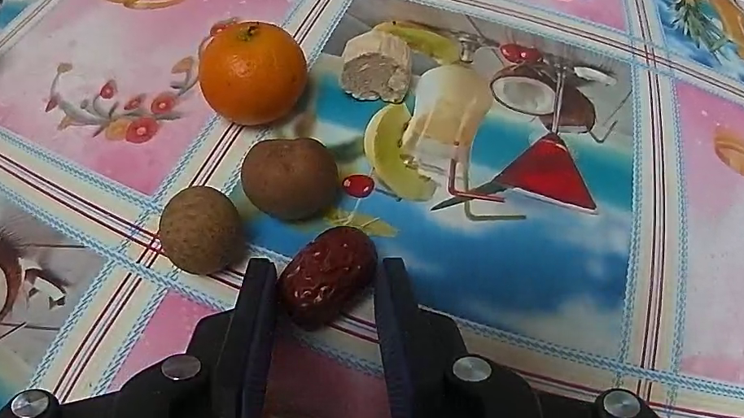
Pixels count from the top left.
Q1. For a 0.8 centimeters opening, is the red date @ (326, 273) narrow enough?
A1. No.

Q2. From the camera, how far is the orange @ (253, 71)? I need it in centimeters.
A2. 15 centimeters.

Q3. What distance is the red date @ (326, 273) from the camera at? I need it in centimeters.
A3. 12 centimeters.

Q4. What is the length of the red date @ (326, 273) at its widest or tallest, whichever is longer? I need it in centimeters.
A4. 3 centimeters.

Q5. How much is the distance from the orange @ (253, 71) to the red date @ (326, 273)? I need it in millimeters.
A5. 66 millimeters.

